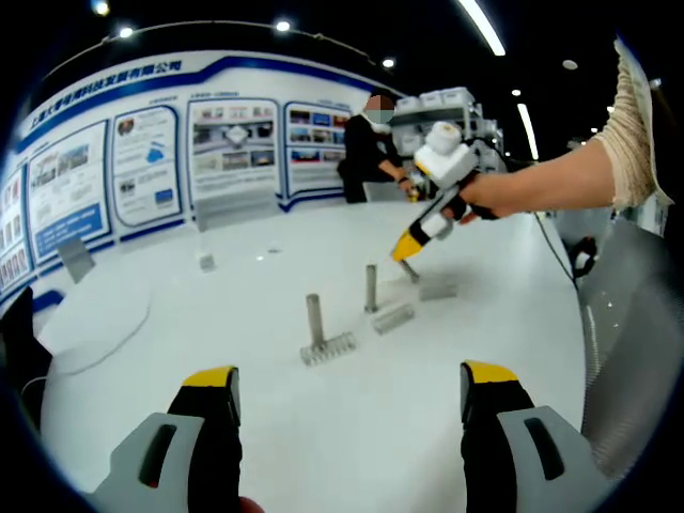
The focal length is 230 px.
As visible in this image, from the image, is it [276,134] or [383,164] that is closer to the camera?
[383,164]

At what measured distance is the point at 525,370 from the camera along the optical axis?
144 millimetres

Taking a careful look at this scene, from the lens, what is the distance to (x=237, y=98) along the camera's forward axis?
1579 mm

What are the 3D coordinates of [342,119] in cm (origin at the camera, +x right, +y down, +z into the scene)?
(-4.6, -177.0, 242.1)

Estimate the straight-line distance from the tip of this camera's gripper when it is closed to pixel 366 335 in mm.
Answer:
114

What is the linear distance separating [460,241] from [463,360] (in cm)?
43.9

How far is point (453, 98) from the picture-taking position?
1.782 meters

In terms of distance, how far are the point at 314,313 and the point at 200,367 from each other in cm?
13.2

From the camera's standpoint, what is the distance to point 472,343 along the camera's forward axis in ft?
0.640

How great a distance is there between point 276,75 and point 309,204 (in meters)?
1.566

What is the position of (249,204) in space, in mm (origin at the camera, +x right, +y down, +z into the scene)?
(-470, -279, 1011)

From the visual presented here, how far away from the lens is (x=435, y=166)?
0.809 feet

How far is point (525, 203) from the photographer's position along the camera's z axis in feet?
0.699

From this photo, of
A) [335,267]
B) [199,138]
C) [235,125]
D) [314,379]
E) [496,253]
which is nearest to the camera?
[314,379]

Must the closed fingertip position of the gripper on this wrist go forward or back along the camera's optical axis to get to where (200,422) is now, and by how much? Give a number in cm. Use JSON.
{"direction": "back", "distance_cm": 6.4}

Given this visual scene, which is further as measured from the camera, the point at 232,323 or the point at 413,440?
the point at 232,323

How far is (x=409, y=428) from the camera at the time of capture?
122 millimetres

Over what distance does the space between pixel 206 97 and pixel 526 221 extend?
259.3 centimetres

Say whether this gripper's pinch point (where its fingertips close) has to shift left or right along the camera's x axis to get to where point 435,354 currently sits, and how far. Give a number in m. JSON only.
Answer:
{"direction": "right", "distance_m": 0.081}

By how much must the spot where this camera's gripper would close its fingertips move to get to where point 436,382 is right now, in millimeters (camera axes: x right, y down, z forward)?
(71, 41, 43)

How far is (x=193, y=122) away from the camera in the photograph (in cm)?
139.3

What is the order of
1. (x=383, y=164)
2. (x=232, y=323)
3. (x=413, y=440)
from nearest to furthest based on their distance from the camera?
(x=413, y=440) < (x=232, y=323) < (x=383, y=164)

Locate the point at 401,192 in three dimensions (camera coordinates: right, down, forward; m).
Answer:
(0.394, -0.495, 1.544)

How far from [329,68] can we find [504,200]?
297.1 cm

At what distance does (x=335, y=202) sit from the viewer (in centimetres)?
271.5

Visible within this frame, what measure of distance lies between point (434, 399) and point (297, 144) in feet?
8.226

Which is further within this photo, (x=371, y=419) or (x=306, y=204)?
(x=306, y=204)
